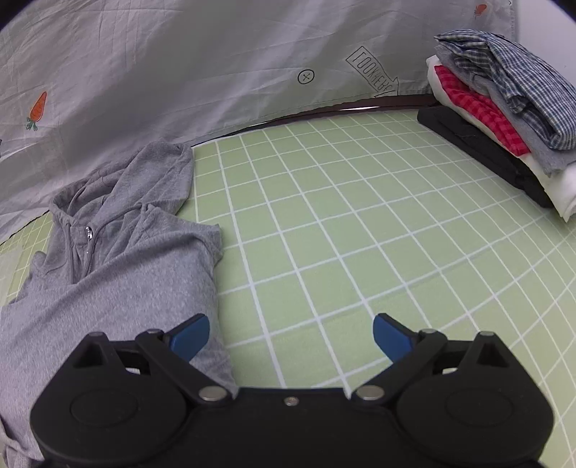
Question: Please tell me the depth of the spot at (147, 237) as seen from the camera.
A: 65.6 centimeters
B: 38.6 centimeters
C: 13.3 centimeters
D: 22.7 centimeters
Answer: D

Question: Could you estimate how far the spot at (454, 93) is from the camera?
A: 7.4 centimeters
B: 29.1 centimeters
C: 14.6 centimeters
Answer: B

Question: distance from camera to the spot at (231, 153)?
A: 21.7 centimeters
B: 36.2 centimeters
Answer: B

